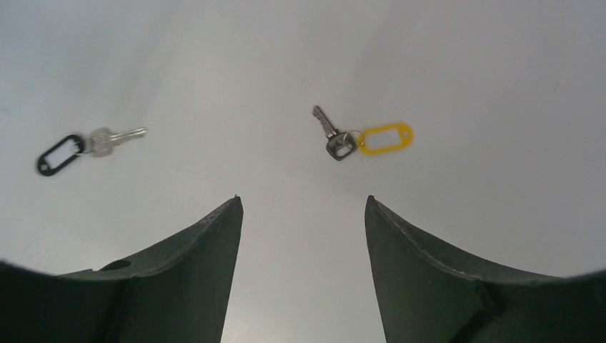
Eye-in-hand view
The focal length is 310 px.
Operator: The yellow tag at (404, 131) is how far from the camera?
Robot: approx. 270 mm
Operator: the yellow tag at (404, 131) broader than 11 mm
Answer yes or no.
Robot: yes
Operator: What size is the yellow tag at (404, 131) along its longest edge?
Robot: approx. 49 mm
Operator: Length of the straight line joining the black tag at (63, 153) and the yellow tag at (404, 131)?
Robot: approx. 306 mm
Operator: What's the depth of the black tag at (63, 153) in this frame?
Robot: approx. 275 mm
